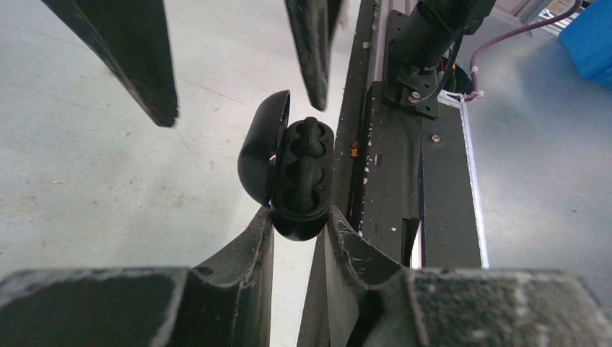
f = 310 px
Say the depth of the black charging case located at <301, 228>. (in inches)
4.7 inches.
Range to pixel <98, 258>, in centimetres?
19.5 centimetres.
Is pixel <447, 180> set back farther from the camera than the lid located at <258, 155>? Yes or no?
Yes.
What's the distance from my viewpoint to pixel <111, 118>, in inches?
9.7 inches.
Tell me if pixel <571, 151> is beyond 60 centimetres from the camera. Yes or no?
No.
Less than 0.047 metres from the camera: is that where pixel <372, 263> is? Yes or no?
No.
